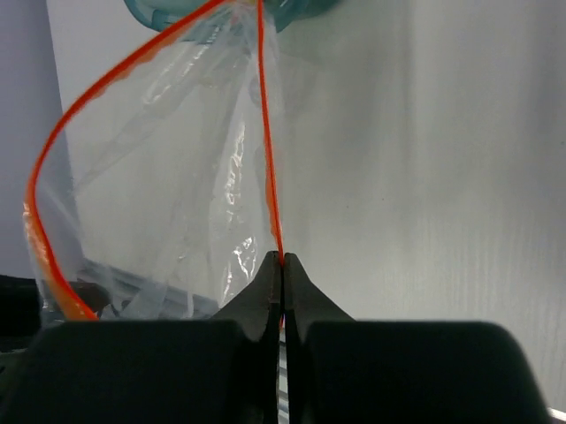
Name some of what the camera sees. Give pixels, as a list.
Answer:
- zipper [265,132]

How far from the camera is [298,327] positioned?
0.236 ft

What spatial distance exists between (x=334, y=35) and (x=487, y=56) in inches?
4.59

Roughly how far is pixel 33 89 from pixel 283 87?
59.5 centimetres

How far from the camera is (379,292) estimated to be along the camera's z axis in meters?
0.29

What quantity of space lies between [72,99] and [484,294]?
687 millimetres

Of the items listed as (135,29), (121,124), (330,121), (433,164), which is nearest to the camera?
(433,164)

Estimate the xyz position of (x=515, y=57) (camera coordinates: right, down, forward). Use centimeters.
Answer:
(13.8, -9.5, 20.6)

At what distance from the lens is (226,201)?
0.39 m

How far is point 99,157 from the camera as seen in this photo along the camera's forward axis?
572mm

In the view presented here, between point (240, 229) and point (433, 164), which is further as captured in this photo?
point (240, 229)

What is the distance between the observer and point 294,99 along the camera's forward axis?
31.0 cm

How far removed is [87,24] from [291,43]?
16.26 inches

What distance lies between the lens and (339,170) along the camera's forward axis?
0.29m

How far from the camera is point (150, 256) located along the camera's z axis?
20.20 inches

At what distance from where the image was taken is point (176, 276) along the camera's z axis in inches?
18.73

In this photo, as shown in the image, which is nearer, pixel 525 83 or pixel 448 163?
pixel 525 83

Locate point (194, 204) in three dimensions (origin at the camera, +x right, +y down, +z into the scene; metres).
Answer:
(-0.113, -0.014, 0.425)
